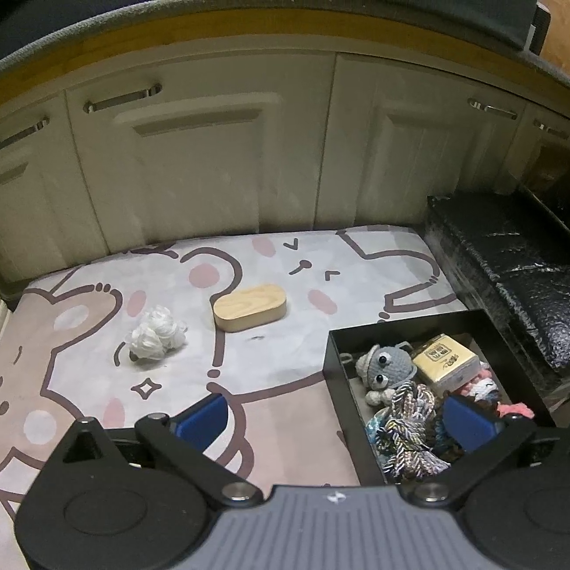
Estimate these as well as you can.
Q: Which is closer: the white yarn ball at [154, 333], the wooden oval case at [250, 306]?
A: white yarn ball
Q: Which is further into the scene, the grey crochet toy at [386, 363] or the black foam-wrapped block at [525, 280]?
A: black foam-wrapped block
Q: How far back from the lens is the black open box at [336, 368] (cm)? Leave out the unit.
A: 30.1
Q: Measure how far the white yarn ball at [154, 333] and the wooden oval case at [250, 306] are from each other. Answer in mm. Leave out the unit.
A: 118
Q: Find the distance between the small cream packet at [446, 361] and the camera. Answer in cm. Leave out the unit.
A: 31.1
